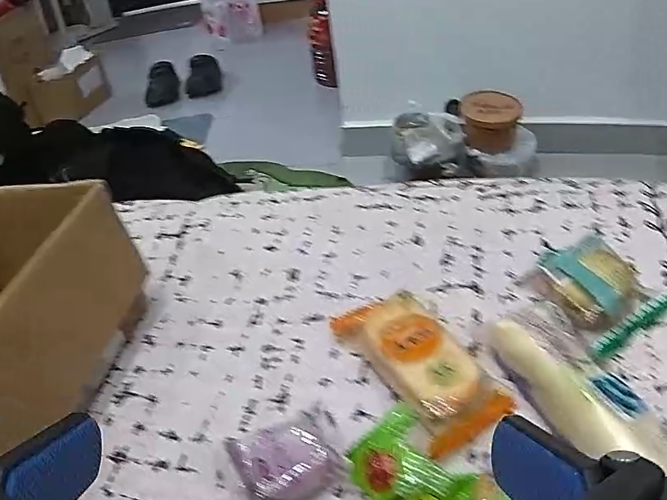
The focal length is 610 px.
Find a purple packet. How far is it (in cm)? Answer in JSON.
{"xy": [286, 461], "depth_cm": 26.9}
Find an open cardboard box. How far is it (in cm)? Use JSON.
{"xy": [33, 306], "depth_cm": 30.0}
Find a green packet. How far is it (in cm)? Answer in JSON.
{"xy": [393, 461], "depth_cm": 25.4}
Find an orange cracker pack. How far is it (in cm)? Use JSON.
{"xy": [421, 363], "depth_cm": 29.0}
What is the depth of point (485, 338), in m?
0.310
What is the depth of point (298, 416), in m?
0.291
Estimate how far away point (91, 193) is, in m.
0.352
